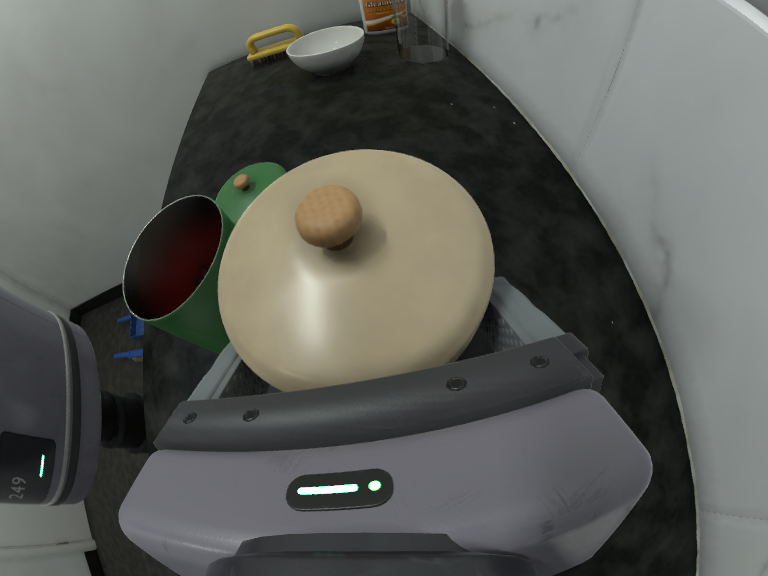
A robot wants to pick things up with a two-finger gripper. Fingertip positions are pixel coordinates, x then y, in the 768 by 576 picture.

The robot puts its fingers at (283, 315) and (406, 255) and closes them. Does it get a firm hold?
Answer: No

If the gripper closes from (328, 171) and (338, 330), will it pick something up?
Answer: Yes

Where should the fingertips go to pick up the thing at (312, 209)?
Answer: [[280, 264], [394, 211]]

